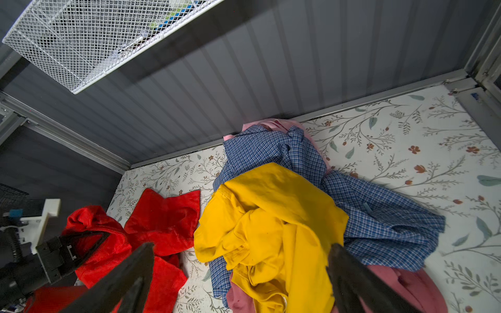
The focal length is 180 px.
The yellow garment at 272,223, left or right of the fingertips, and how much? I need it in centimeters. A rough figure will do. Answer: 5 centimeters right.
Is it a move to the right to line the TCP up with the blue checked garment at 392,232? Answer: Yes.
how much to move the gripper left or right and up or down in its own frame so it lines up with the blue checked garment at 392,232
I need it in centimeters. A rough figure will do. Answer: 22 centimeters right, 12 centimeters down.
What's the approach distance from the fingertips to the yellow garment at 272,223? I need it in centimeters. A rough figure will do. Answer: 13 centimeters.
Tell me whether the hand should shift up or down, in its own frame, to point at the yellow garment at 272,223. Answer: Down.
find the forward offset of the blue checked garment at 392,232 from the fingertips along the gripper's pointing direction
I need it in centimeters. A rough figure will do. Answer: 11 centimeters.
